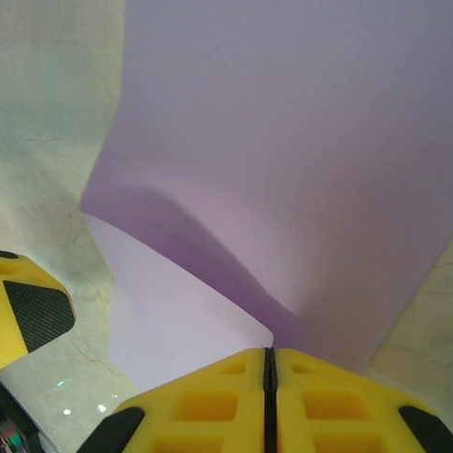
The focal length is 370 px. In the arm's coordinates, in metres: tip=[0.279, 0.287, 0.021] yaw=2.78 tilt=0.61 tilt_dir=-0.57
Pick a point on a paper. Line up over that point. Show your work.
Paper: pixel (301, 148)
Spot straight below the gripper: (294, 342)
Gap right in the image ≈ 0.002 m
Gap up in the image ≈ 0.052 m
Image right, in the arm's axes = (cos(yaw), sin(yaw)) = (cos(2.78), sin(2.78)) = (-0.935, 0.354)
Image up, in the arm's axes = (-sin(yaw), cos(yaw)) = (-0.354, -0.935)
Move = gap right · image right + gap up · image up = 0.002 · (-0.935, 0.354) + 0.052 · (-0.354, -0.935) = (-0.020, -0.048) m
New position = tip + move = (0.279, 0.287) + (-0.020, -0.048) = (0.259, 0.239) m
Distance to move = √((-0.020)² + (-0.048)²) = 0.052 m
Already lined up (within 0.02 m)? 0.052 ≥ 0.02, so no
